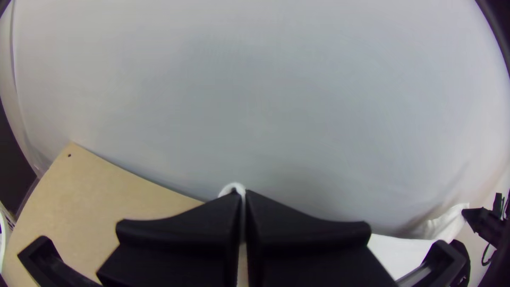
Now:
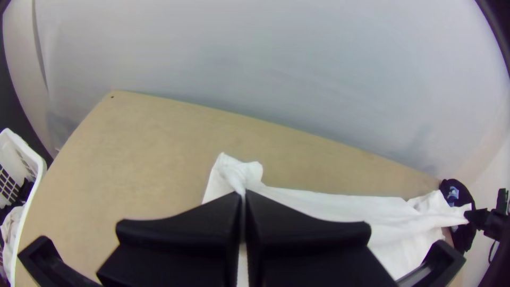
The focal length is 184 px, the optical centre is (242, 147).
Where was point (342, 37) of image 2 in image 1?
[387, 116]
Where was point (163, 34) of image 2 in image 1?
[119, 87]
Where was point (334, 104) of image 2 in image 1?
[351, 195]
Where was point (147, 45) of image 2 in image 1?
[101, 99]
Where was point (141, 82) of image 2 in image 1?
[100, 145]
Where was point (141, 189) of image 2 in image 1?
out of view
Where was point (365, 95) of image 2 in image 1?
[389, 182]
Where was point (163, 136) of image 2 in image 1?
hidden
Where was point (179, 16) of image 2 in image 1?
[138, 62]
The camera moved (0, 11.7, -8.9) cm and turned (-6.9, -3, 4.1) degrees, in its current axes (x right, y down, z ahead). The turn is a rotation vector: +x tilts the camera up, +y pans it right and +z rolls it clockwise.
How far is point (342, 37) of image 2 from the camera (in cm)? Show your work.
In image 1: (387, 116)
Lens distortion: too large to triangulate
Depth by eye ~ 23.0 cm
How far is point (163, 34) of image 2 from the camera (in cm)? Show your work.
In image 1: (119, 87)
Lens distortion: too large to triangulate
Depth by eye ~ 25.2 cm
